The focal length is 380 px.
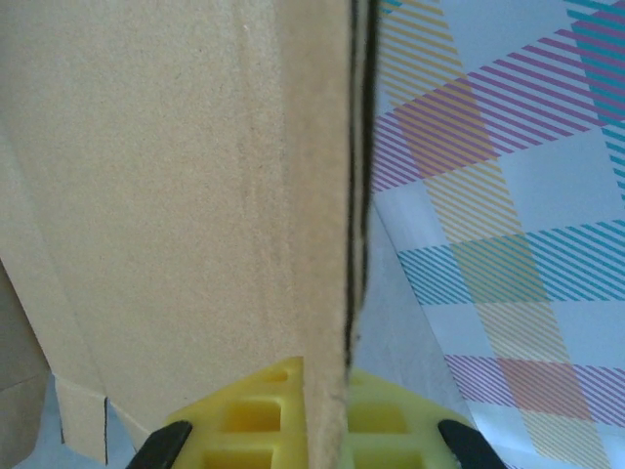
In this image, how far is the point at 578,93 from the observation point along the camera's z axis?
31.9 cm

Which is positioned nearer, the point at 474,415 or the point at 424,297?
the point at 424,297

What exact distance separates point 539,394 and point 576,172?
30.6 cm

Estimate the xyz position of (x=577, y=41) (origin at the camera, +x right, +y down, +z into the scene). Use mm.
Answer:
(216, -155, 304)

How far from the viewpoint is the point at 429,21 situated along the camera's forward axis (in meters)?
0.366

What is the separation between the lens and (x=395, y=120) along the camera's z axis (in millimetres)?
437

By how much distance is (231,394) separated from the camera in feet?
0.239

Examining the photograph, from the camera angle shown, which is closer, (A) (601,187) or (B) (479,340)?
(A) (601,187)

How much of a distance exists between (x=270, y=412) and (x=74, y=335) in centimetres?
20.4

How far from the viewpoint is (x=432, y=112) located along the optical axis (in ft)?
1.333

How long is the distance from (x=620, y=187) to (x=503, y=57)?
0.153 meters

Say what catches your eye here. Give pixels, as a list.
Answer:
- upright panel (195,195)

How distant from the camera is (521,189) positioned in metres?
0.385

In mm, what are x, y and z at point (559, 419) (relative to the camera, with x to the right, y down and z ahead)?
(325, 238, 492)

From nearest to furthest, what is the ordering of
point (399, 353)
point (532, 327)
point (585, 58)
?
1. point (585, 58)
2. point (532, 327)
3. point (399, 353)

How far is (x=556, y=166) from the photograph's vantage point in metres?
0.356

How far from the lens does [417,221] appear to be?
484 mm

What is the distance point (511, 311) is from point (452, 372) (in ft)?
0.536
